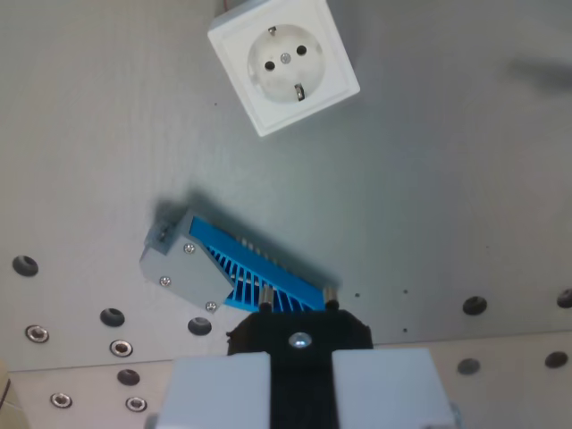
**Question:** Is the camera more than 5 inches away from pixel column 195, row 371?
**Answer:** no

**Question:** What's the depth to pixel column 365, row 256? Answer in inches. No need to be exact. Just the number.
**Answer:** 15

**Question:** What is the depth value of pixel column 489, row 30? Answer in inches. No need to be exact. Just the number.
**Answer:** 13

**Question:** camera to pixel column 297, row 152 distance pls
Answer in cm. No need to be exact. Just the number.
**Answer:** 36

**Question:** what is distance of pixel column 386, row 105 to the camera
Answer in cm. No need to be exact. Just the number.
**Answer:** 34

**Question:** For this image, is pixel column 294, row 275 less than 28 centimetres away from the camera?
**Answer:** no

